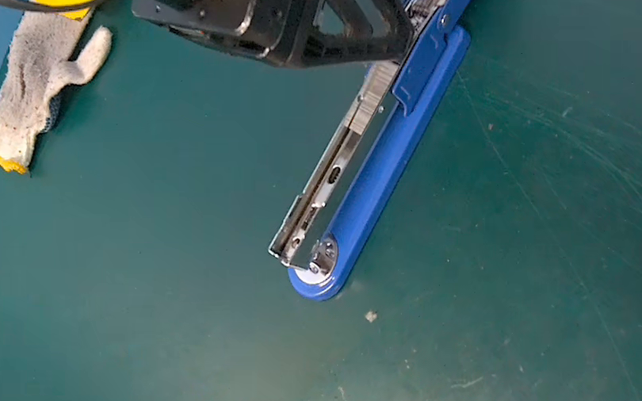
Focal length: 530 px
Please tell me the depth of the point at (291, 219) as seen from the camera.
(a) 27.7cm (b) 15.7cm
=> a
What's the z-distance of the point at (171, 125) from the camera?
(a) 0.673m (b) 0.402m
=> b
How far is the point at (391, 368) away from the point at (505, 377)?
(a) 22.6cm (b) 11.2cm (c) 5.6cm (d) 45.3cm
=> c
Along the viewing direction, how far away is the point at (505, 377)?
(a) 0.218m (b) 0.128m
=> a
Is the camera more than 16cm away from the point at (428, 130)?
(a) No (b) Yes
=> b
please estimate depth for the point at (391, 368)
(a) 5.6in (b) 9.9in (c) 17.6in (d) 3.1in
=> b
